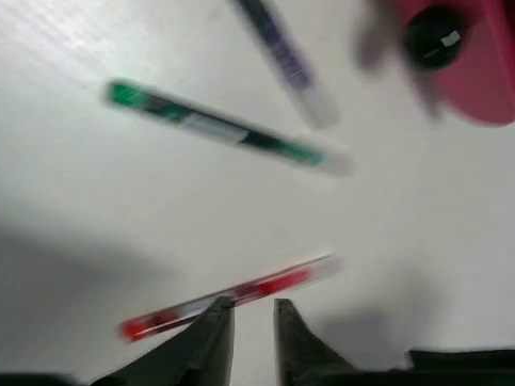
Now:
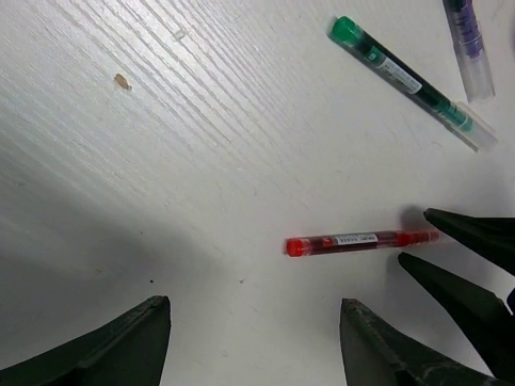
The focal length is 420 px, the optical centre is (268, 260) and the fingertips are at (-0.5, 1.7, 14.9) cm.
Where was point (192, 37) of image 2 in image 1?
out of view
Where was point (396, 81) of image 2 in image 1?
[212, 133]
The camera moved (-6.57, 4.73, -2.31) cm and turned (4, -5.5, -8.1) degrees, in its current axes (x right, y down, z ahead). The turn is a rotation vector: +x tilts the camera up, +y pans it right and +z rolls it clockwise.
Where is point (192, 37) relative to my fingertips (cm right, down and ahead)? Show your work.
Match in image 1: out of view, so can't triangulate
Depth by eye ≈ 16.5 cm
Right of the camera = (x - centre x) × depth / focal length = (192 - 268) × 16.5 / 420 = -3.0 cm
Down from the camera = (y - centre y) × depth / focal length = (37 - 260) × 16.5 / 420 = -8.8 cm
Offset = (right, down, depth) - fingertips = (-3.0, -8.8, 16.5) - (-0.5, 1.7, 14.9) = (-2.5, -10.5, 1.6) cm
If I closed now, would that point be between the fingertips? no
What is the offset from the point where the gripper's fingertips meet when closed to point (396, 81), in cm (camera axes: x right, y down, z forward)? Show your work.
Match in image 1: (212, 133)
Lens distortion: small
Corrected for the turn = (212, 133) rotated by (-4, 5.5, 8.1) degrees = (269, 161)
Parallax in x = 269 - 396 = -127 px
Pixels from centre = 269 - 268 = 1 px
Depth = (focal length × move right - pixels from centre × move ahead) / parallax = (420 × (-6.57) - 1 × (-2.31)) / (-127) = (-2759.4 - (-2.31)) / (-127) = -2757.09 / (-127) = 21.7 cm
Right of the camera = (x - centre x) × depth / focal length = (396 - 268) × 21.7 / 420 = 6.6 cm
Down from the camera = (y - centre y) × depth / focal length = (81 - 260) × 21.7 / 420 = -9.2 cm
Offset = (right, down, depth) - fingertips = (6.6, -9.2, 21.7) - (-0.5, 1.7, 14.9) = (7.1, -10.9, 6.8) cm
If I closed now, would that point be between the fingertips? no
